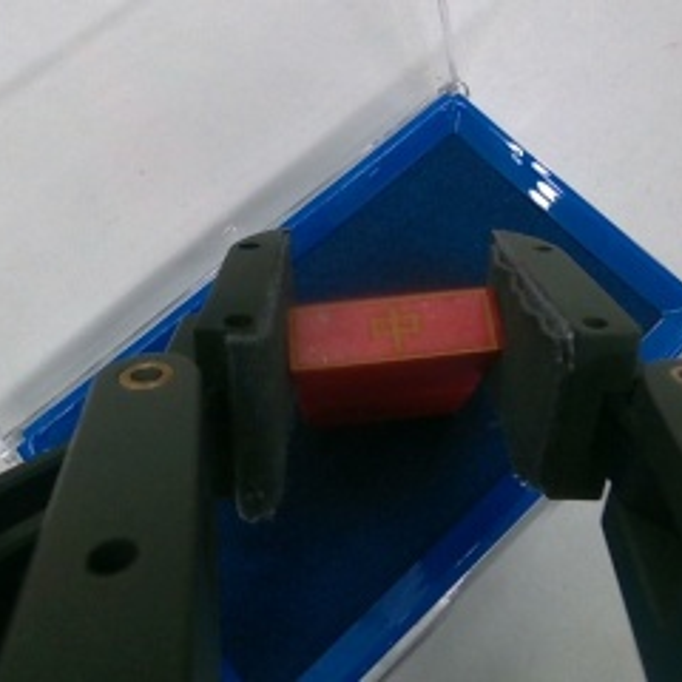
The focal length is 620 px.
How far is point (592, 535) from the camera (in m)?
0.14
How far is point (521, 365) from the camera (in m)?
0.09
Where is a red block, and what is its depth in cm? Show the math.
Location: (393, 353)
Opposite edges: (291, 367), (497, 347)
Size in the image = sqrt((497 - 291)^2 + (367 - 347)^2) = 207 px
Actual size: about 3.0 cm
Depth = focal length * actual size / size in the image = 620 * 3.0 / 207 = 9.0 cm
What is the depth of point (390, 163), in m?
0.15
